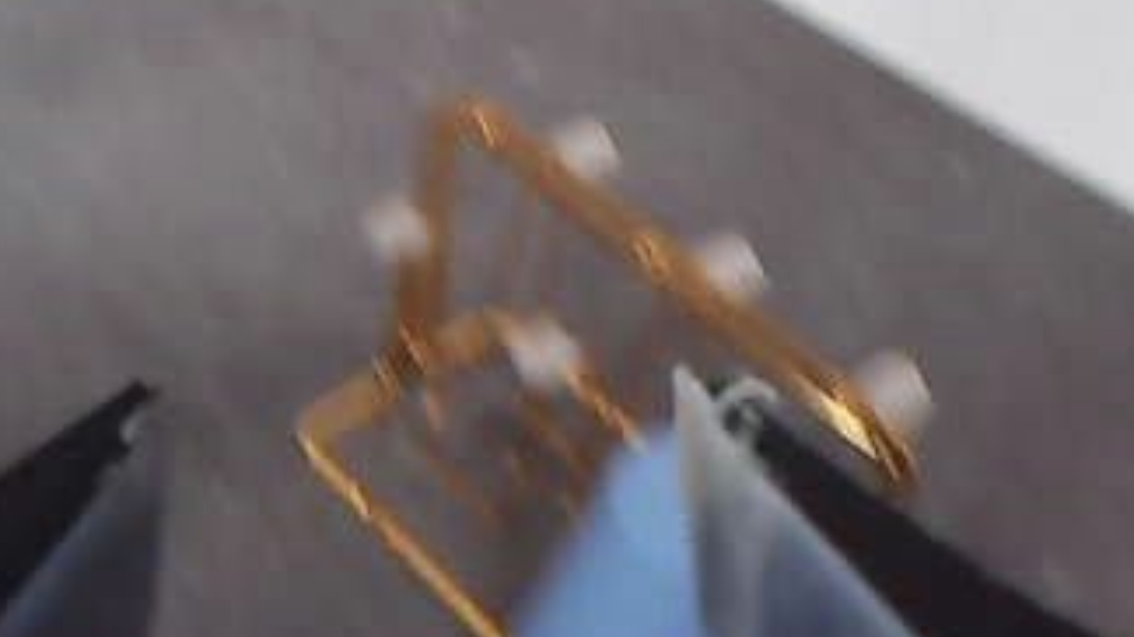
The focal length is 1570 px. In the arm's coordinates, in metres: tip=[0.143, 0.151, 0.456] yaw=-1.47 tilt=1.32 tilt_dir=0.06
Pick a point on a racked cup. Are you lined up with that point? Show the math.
Racked cup: at (621, 631)
Spot straight below the gripper: below the picture
Error right in the picture ~ 0.110 m
Error up in the picture ~ 0.218 m
Picture right, in the arm's axes = (cos(yaw), sin(yaw)) = (cos(-1.47), sin(-1.47)) = (0.101, -0.995)
Picture up, in the arm's axes = (-sin(yaw), cos(yaw)) = (0.995, 0.101)
Move = error right * picture right + error up * picture up = 0.110 * (0.101, -0.995) + 0.218 * (0.995, 0.101) = (0.228, -0.087) m
Target = tip + move = (0.143, 0.151) + (0.228, -0.087) = (0.371, 0.064) m
Distance to move = sqrt(0.228**2 + (-0.087)**2) = 0.244 m
Lined up (within 0.02 m)? 0.244 >= 0.02, so no
